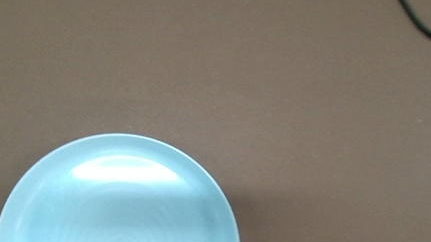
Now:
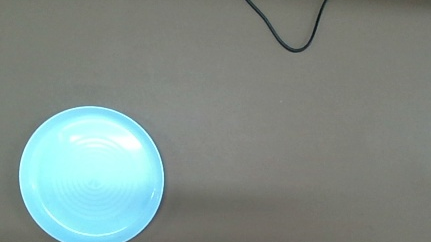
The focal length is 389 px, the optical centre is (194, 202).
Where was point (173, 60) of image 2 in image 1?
[249, 56]
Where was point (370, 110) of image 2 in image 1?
out of view
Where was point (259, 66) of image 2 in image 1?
[385, 65]
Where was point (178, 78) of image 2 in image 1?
[257, 85]
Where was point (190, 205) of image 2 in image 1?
out of view
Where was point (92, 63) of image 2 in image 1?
[117, 62]
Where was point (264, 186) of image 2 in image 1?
out of view
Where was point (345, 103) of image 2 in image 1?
out of view
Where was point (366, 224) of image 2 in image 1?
out of view
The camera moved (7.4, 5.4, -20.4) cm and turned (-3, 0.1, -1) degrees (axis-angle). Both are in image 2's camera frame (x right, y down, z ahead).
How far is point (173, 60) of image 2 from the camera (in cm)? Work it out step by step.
Match in image 1: (249, 56)
Lens distortion: small
Corrected for the turn = (249, 56) rotated by (3, -0.1, 1) degrees = (252, 33)
Parallax in x = 252 - 173 = 79 px
Pixels from centre = 252 - 194 = 58 px
Depth = (focal length * move right - pixels from centre * move ahead) / parallax = (389 * 7.4 - 58 * (-20.4)) / 79 = (2878.6 - (-1183.2)) / 79 = 4061.8 / 79 = 51.4 cm
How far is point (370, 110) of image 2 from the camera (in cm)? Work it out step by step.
Match in image 1: out of view, so can't triangulate
Depth ≈ 53.5 cm
